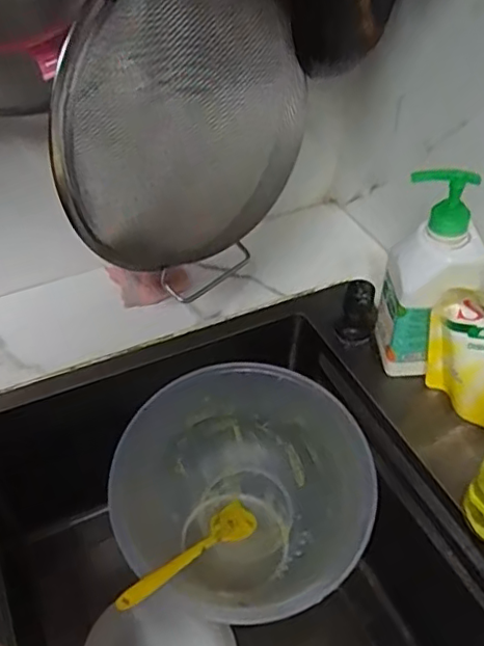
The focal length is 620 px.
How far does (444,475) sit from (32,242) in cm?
49.9

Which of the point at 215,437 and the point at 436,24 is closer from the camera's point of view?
the point at 436,24

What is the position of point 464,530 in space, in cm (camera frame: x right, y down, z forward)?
(18.6, 17.3, 51.5)

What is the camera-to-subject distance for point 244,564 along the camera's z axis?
636 millimetres

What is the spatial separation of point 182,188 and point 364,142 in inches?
12.38

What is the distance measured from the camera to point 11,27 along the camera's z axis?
0.422 metres

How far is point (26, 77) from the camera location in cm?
46.7

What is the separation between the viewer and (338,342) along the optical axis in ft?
2.064

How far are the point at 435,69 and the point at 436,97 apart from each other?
0.025 metres

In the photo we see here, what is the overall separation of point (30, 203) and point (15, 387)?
0.192 m

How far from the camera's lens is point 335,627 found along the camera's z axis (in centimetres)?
62.5

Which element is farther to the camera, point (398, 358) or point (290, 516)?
point (290, 516)

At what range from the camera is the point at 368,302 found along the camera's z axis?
2.006ft

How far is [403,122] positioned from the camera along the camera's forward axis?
64.4cm

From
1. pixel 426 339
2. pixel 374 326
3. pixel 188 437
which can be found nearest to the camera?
pixel 426 339

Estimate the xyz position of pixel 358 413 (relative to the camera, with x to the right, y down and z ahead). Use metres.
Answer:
(0.114, 0.089, 0.603)

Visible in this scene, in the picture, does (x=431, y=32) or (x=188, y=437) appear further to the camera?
(x=188, y=437)

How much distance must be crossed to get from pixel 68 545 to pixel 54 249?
0.342m

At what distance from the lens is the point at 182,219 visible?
0.501 meters

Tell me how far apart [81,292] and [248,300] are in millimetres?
186

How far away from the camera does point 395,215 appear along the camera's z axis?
75.1cm

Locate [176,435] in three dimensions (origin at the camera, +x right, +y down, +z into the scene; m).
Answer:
(-0.071, 0.122, 0.659)

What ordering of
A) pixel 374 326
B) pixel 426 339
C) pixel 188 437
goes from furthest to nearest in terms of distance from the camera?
pixel 188 437
pixel 374 326
pixel 426 339
